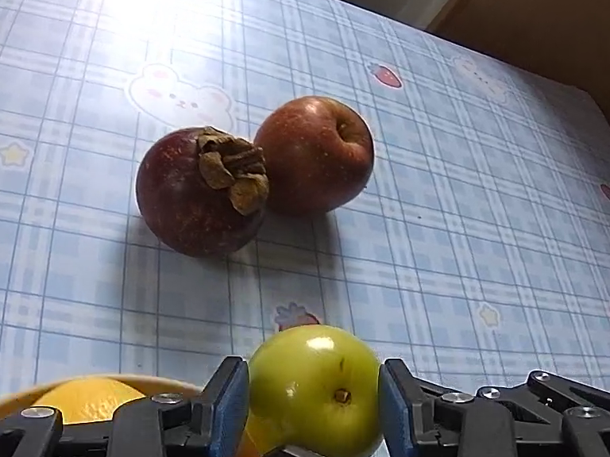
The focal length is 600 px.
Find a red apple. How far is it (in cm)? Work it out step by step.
Location: (320, 151)
Opposite edges: (304, 97), (329, 210)
Size in pixels = sqrt((329 - 304)^2 + (210 - 97)^2) = 116 px
True size: about 5.8 cm
Depth = focal length * true size / size in pixels = 600 * 5.8 / 116 = 30.0 cm
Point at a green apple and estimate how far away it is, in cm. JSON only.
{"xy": [315, 376], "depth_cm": 15.5}
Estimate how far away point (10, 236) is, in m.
0.238
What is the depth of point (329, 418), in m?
0.151
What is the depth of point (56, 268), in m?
0.242
